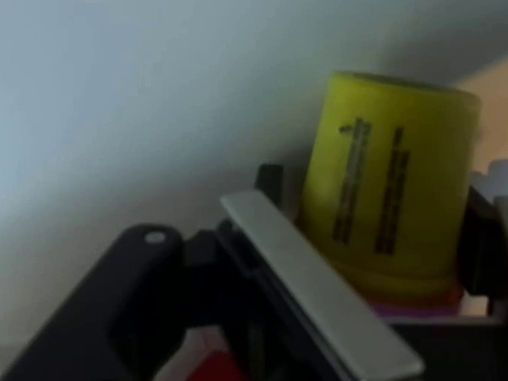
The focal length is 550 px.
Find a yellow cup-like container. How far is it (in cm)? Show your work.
Position in the image: (387, 175)
Opposite edges: (306, 178), (465, 201)
Apparent size = sqrt((465 - 306)**2 + (201 - 178)**2) = 161 px
Real size ~ 3.9 cm
Depth = focal length * real size / apparent size = 550 * 3.9 / 161 = 13.3 cm
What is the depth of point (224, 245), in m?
0.122
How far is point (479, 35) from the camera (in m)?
0.160
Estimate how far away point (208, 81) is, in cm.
15.8
